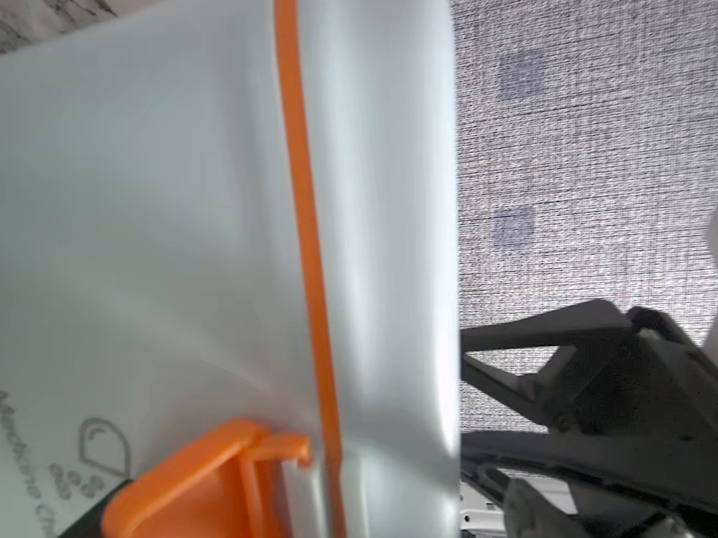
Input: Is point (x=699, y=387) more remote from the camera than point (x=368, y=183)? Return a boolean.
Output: true
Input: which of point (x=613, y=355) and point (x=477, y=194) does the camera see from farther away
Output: point (x=477, y=194)
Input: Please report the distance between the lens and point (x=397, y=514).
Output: 8.4cm
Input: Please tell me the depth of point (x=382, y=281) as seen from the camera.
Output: 7.6cm
